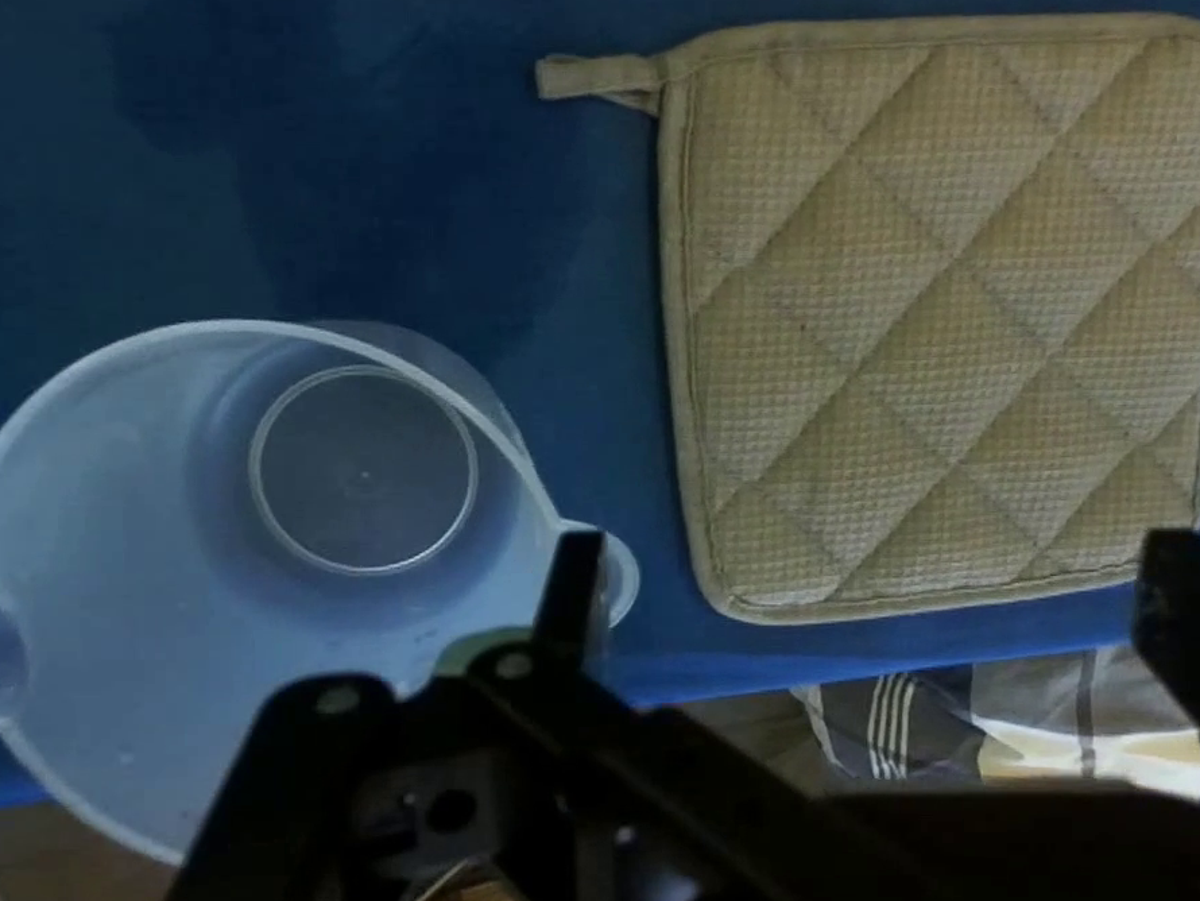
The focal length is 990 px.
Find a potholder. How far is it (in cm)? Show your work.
Location: (956, 181)
Edge pixels: (888, 22), (956, 605)
Apparent span = √((956 − 888)² + (605 − 22)²) = 587 px
Real span ≈ 21.3 cm
Depth = focal length × real span / apparent span = 990 × 21.3 / 587 = 35.9 cm
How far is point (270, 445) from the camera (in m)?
0.34
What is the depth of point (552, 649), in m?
0.12
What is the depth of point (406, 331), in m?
0.31
